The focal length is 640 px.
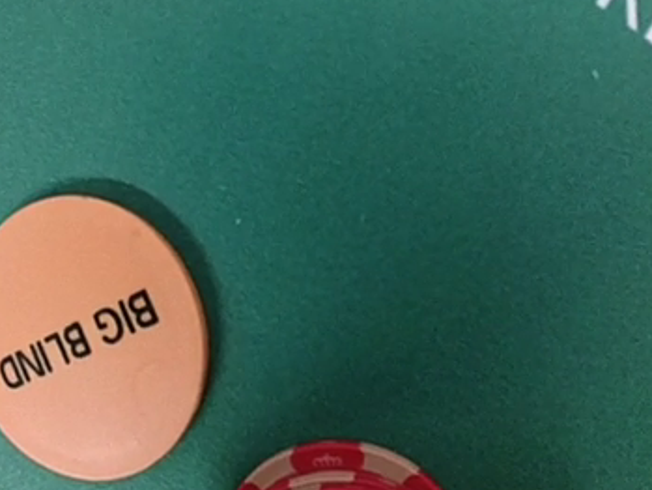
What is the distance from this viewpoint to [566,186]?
0.09 m

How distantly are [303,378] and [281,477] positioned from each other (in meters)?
0.02

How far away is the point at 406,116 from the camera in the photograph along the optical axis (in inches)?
3.82

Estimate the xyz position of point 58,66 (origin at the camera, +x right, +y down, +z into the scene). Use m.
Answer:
(-0.048, -0.032, 0.106)

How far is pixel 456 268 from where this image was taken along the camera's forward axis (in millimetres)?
97

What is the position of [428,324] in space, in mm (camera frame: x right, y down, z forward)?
(16, 12, 97)

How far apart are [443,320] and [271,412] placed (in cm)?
3.1

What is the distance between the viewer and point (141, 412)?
102 millimetres

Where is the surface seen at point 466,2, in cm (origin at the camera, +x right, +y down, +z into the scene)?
(2.2, -3.8, 9.5)

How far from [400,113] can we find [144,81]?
4.3cm

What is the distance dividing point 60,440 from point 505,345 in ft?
0.26

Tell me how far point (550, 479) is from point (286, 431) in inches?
1.72

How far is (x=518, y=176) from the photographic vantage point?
0.311ft

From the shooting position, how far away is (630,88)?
9.2 centimetres

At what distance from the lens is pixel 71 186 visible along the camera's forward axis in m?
0.11

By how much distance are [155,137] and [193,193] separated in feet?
0.04

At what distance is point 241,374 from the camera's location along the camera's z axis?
4.02 inches

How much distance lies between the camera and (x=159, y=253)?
0.328 feet
